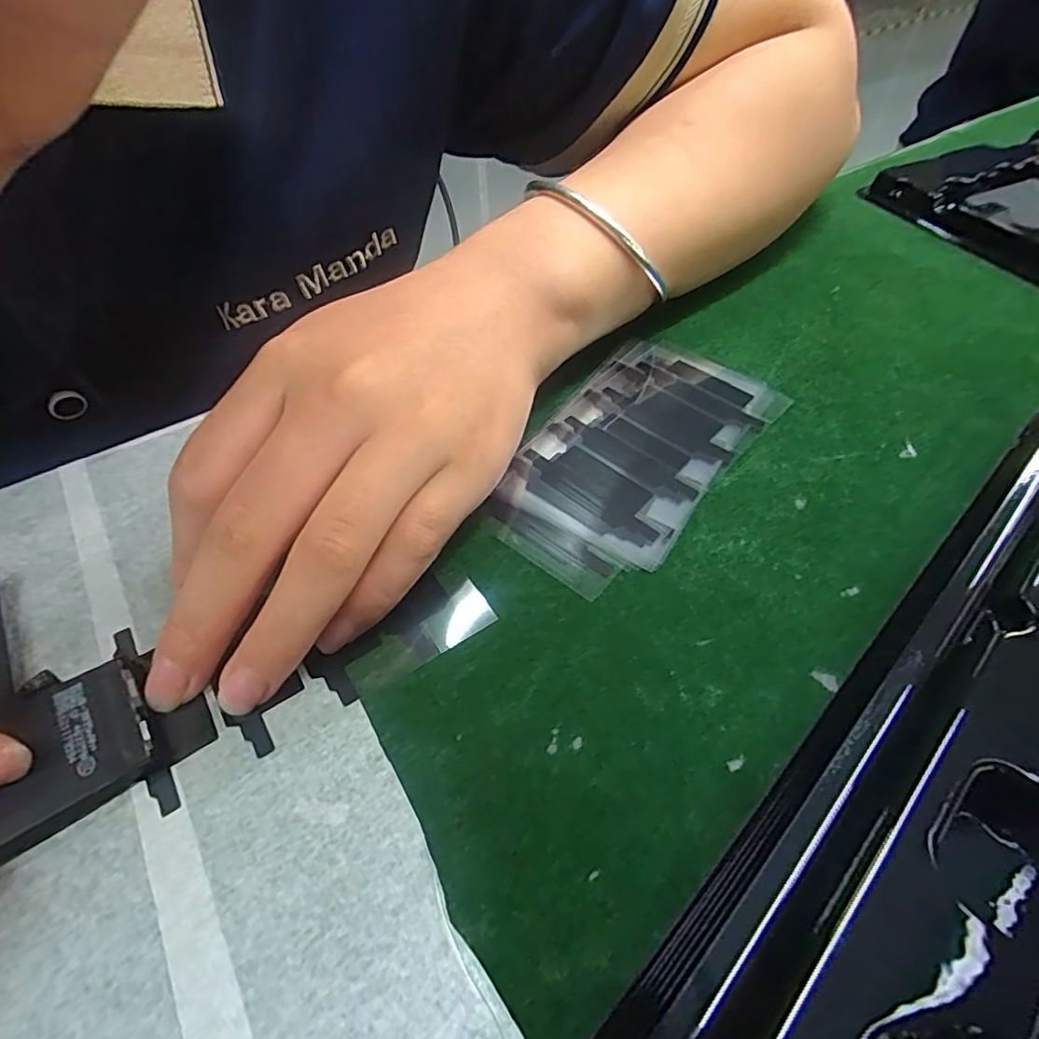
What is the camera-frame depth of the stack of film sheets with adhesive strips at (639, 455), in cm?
18.5
